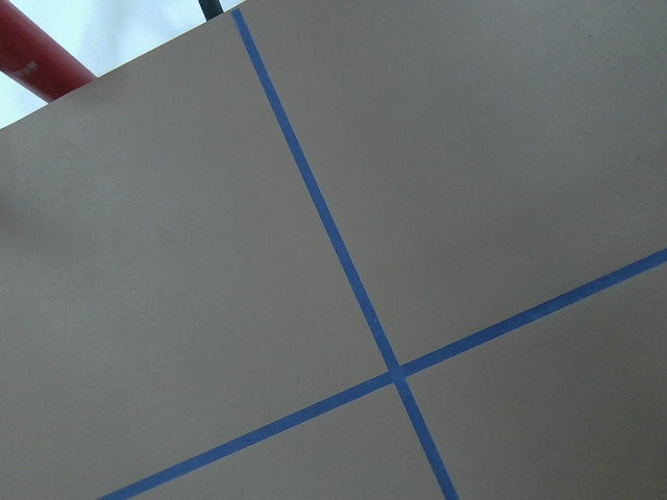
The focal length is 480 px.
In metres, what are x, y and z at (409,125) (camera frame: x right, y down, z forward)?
(0.068, -0.116, 0.440)

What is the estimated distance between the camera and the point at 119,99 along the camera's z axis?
0.50m

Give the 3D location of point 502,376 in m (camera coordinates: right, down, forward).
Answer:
(0.134, 0.099, 0.386)

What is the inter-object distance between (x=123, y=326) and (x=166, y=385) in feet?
0.23

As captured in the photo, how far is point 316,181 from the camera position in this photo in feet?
1.46

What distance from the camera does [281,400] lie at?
1.349 ft

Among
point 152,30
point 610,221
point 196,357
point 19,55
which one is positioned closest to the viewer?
point 610,221

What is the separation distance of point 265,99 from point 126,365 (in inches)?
11.04

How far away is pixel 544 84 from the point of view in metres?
0.43

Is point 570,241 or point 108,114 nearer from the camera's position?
point 570,241

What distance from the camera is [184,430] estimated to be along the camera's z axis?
420 mm

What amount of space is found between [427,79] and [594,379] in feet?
0.95

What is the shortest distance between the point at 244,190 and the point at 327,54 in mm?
154

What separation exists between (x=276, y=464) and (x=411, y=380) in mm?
131

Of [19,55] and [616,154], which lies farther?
[19,55]

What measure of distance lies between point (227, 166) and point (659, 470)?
433mm

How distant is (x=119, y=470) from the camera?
0.42 meters

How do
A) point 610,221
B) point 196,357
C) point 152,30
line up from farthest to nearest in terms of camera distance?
point 152,30 → point 196,357 → point 610,221

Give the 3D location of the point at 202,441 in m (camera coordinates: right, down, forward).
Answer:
(-0.113, 0.162, 0.416)

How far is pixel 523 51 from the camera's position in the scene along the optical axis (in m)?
0.44

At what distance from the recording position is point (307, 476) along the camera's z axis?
39.6cm

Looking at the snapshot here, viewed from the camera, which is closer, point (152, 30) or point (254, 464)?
point (254, 464)

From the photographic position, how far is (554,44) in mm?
432
